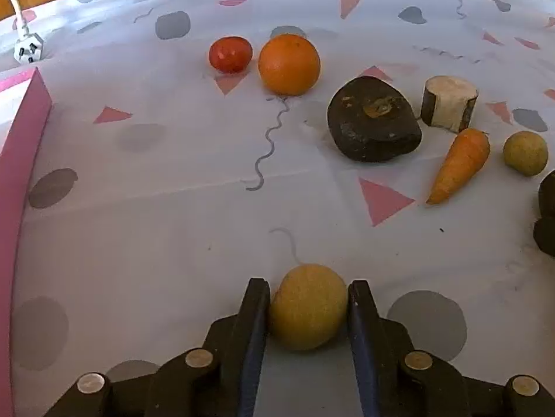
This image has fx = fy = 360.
> With image rows numbered from the top starting at zero, is the row number of the small red fruit at [230, 54] smaller than that of the dark oval fruit at [371, 126]?
yes
> Suppose a detector swapped the horizontal pixel positions of the carrot and the dark oval fruit at [371, 126], with x growing rightward. Would the x-value it gives the dark oval fruit at [371, 126] be too small or too large?
too large
> If the items were listed from top to bottom as they appear in the image, would the round yellow fruit at [307, 307] come after the carrot?
yes
> If this photo were printed on thin paper and viewed from the back against a light, which side would the carrot be on, left or right?
left
> Suppose the picture is drawn on a screen starting at its bottom row. Which shows up first, the round yellow fruit at [307, 307] or the carrot?
the round yellow fruit
> If the small red fruit at [230, 54] were spun around to face directly toward the dark oval fruit at [371, 126], which side of the picture would it be facing, right or left?
right
